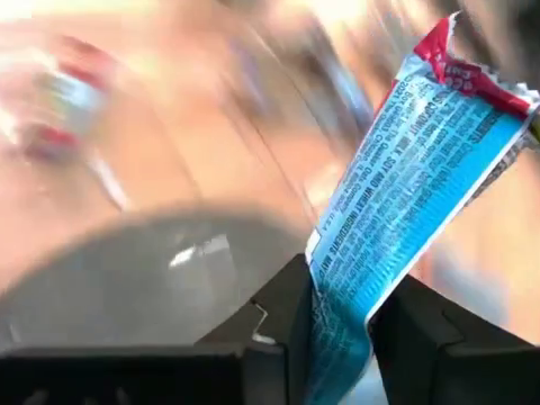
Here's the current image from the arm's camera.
**Question:** In three-dimensional space, how far apart are the point at [451, 284] and the point at [385, 151]? A rough figure will do.
**Answer:** 0.34 m.

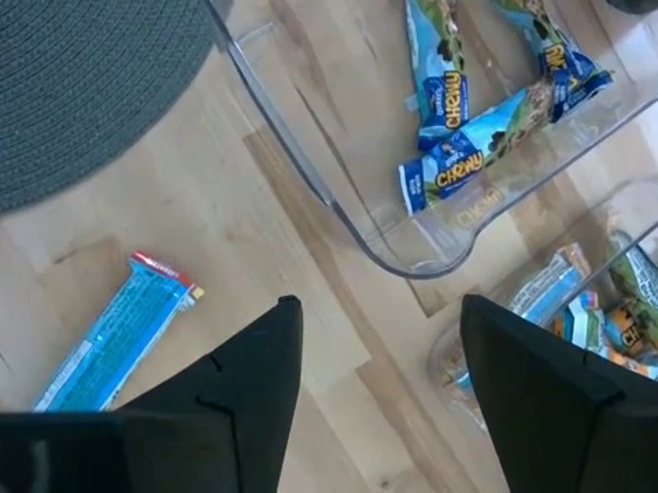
**Question:** In three-dimensional space, how far apart are the point at [298, 343] and the point at [133, 362]? A rough figure will do.
**Answer:** 0.17 m.

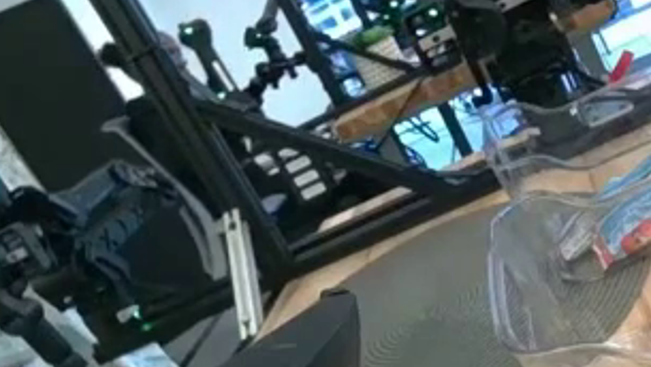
**Question:** In three-dimensional space, how far apart are the point at [547, 150] and the point at [545, 28]? A rough figure will do.
**Answer:** 0.18 m.

